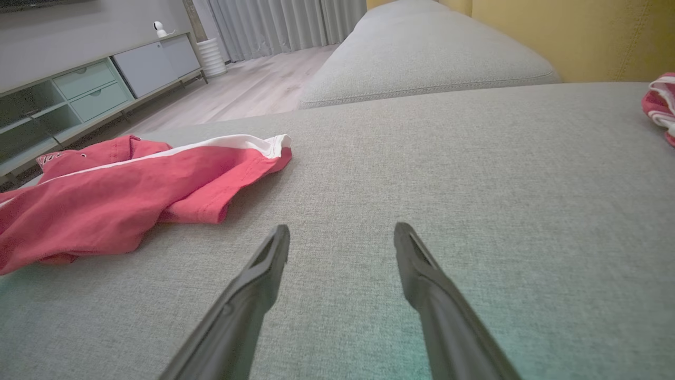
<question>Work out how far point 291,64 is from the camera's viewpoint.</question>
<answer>Roughly 269.5 centimeters.</answer>
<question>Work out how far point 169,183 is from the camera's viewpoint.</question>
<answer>Roughly 20.2 centimeters.</answer>
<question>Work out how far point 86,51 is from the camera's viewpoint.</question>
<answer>Roughly 189.3 centimeters.</answer>
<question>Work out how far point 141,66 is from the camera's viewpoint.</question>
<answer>Roughly 199.9 centimeters.</answer>
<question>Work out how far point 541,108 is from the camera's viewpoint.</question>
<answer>Roughly 25.9 centimeters.</answer>
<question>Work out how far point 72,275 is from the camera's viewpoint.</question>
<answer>Roughly 19.8 centimeters.</answer>
